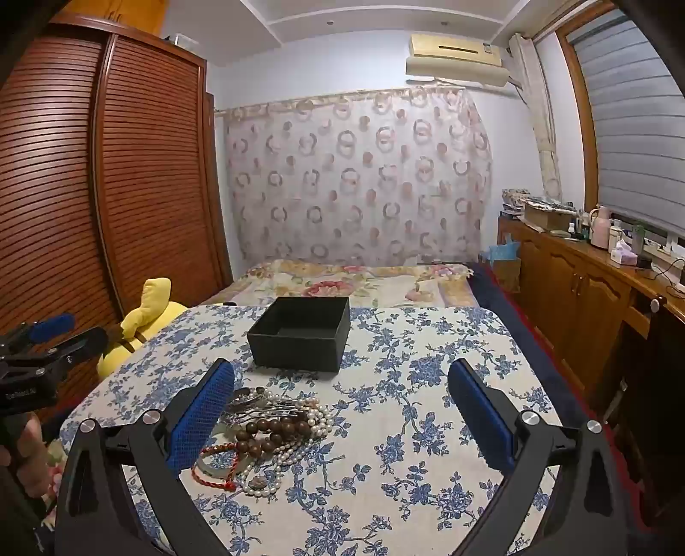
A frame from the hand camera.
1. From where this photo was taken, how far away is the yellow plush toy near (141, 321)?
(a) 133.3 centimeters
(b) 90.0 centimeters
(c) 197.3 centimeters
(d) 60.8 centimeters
d
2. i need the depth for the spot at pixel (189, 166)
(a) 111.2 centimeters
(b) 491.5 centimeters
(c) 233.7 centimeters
a
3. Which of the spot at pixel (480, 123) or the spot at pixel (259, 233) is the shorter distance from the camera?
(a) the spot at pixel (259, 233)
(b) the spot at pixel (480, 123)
b
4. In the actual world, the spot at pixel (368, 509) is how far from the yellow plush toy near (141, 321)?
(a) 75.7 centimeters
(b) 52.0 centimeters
a
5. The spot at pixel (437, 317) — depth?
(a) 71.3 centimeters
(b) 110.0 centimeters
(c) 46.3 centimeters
c
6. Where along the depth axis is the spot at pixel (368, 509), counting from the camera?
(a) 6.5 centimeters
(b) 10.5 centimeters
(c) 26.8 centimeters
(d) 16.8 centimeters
d
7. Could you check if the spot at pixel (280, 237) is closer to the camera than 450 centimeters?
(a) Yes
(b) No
a
